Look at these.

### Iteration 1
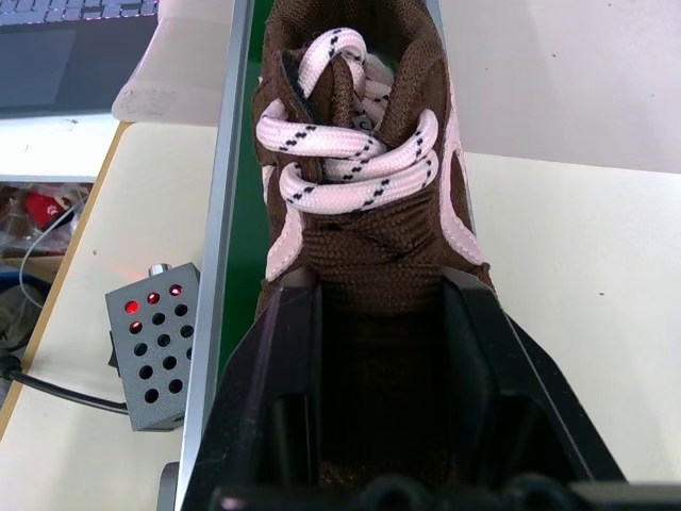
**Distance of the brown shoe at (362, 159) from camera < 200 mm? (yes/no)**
Yes.

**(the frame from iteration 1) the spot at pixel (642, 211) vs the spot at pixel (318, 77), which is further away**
The spot at pixel (642, 211).

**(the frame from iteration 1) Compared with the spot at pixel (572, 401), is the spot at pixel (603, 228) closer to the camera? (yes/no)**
No.


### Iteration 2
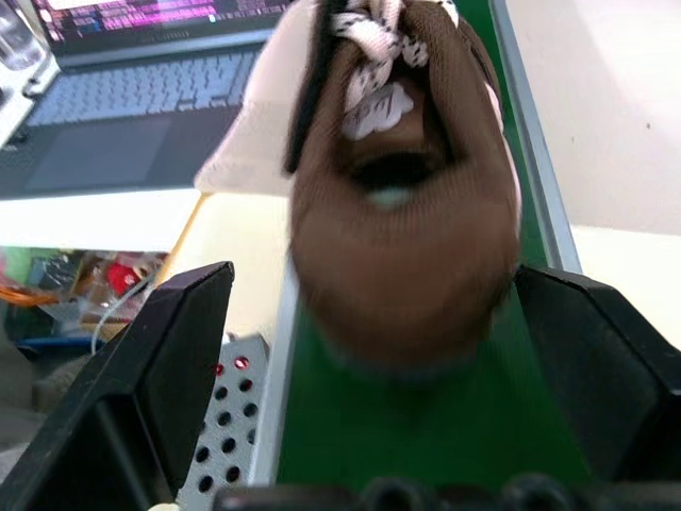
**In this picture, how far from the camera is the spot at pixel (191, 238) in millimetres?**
243 mm.

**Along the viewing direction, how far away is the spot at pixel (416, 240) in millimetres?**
85 mm.

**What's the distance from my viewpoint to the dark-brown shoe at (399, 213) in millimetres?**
90 mm.

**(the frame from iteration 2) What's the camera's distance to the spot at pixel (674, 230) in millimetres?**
205 mm.

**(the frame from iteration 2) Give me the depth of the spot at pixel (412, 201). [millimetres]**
93 mm.


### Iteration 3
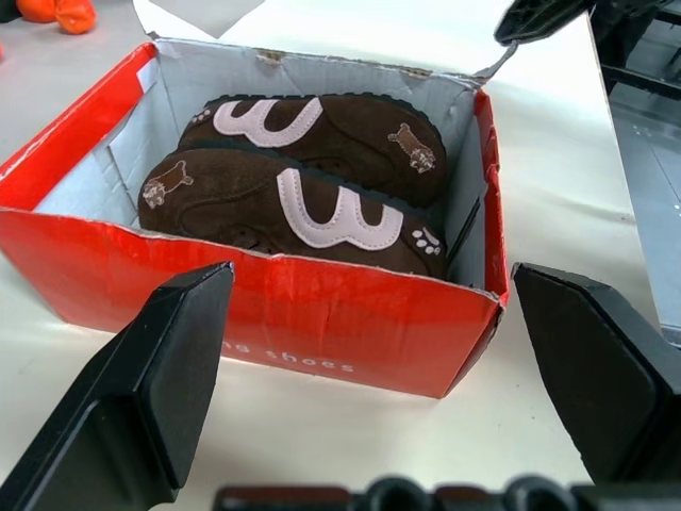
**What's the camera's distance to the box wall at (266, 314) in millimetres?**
169 mm.

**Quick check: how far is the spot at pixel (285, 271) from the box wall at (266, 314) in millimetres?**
30 mm.

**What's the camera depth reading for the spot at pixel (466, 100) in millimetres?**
231 mm.

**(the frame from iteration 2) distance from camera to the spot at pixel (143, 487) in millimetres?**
65 mm.

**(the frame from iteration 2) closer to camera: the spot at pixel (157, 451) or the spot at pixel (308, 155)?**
The spot at pixel (157, 451).

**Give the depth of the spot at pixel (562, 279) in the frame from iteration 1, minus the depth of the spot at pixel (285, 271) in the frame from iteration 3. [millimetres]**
59 mm.

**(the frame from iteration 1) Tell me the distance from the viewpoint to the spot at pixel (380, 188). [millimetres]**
83 mm.

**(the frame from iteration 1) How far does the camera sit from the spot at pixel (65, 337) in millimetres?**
202 mm.

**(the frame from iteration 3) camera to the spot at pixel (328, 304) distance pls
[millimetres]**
157 mm.

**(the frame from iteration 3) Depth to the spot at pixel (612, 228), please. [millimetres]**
280 mm.

